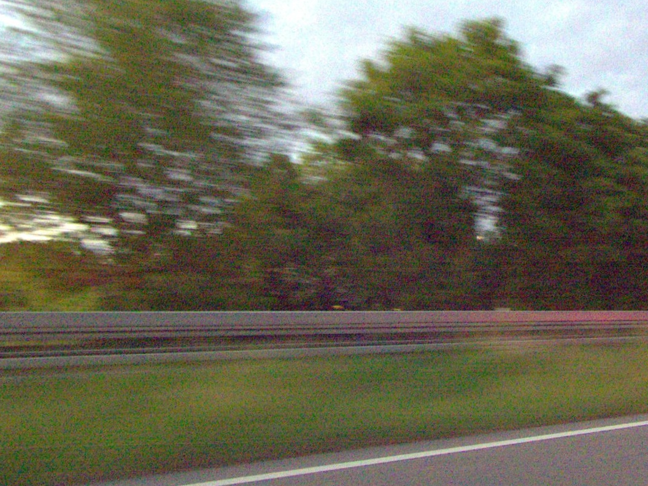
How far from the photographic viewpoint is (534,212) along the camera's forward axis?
2301cm

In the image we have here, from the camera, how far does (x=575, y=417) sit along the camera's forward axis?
21.9 feet

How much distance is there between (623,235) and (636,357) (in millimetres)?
21773

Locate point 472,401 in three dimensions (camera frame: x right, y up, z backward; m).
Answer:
(1.82, -1.86, -7.14)

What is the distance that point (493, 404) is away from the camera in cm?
709

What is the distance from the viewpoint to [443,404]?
6.68 m

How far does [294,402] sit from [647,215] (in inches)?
1169

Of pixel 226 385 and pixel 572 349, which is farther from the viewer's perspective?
pixel 572 349

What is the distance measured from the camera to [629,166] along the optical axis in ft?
87.2

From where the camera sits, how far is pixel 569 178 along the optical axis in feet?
84.4

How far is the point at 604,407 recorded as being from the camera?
694 centimetres

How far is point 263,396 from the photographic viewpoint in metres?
6.77

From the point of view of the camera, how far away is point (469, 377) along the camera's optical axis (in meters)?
8.27

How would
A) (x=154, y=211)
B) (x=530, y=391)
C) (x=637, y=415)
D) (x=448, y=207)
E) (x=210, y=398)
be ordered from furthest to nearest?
(x=448, y=207)
(x=154, y=211)
(x=530, y=391)
(x=637, y=415)
(x=210, y=398)

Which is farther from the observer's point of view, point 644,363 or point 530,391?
point 644,363

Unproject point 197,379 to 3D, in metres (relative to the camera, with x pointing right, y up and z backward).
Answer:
(-1.44, -1.51, -7.05)

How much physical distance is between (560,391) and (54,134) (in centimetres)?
1370

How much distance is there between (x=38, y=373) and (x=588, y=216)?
22955mm

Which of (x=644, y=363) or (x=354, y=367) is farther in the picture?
(x=644, y=363)

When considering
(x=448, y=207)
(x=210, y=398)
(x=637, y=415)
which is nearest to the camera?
(x=210, y=398)

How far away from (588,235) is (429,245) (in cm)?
727

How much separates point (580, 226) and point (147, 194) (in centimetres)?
1740

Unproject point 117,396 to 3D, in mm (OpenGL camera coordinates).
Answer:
(-2108, -1523, -6403)
